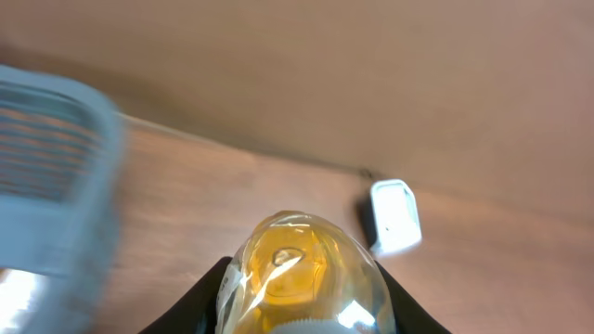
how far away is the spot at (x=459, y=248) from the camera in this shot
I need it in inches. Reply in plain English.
The spot at (x=459, y=248) has a depth from the camera of 26.4 inches.
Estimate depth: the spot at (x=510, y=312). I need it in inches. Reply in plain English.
The spot at (x=510, y=312) is at a depth of 24.7 inches.
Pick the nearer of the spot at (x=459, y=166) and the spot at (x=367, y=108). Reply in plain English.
Of the spot at (x=459, y=166) and the spot at (x=367, y=108), the shallower in depth is the spot at (x=367, y=108).
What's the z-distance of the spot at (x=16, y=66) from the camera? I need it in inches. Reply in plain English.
Seen from the camera, the spot at (x=16, y=66) lies at a depth of 21.6 inches.
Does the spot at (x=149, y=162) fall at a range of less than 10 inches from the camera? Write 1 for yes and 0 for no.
0
